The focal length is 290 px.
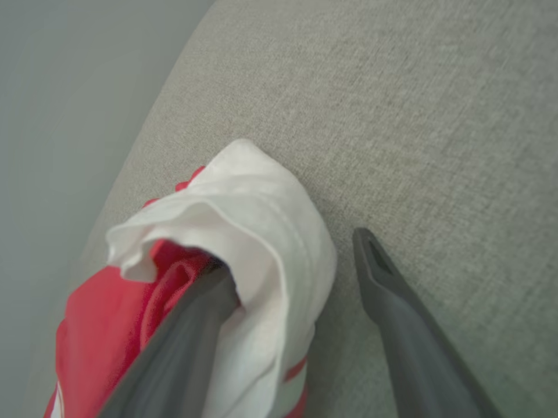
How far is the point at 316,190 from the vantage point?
0.124m

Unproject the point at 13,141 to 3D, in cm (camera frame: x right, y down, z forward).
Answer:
(-37.5, -9.6, 40.4)

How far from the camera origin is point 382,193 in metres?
0.104

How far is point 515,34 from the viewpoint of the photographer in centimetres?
8.8

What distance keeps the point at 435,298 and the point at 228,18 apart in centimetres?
26.8

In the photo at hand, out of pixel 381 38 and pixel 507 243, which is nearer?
pixel 507 243

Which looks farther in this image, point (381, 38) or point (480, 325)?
point (381, 38)

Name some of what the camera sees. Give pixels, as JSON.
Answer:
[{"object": "garment", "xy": [262, 232]}]

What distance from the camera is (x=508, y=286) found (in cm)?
7.4

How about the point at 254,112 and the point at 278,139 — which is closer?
the point at 278,139

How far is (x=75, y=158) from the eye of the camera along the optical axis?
1.500 feet

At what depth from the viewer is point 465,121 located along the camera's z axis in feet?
0.297

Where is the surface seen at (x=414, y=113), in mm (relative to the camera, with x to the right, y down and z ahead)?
(50, -35, 103)

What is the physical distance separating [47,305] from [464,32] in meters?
0.743

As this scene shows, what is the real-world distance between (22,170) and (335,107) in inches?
19.90

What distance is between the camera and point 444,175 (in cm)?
8.9

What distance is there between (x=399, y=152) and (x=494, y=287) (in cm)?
5.3

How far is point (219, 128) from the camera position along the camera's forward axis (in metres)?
0.193
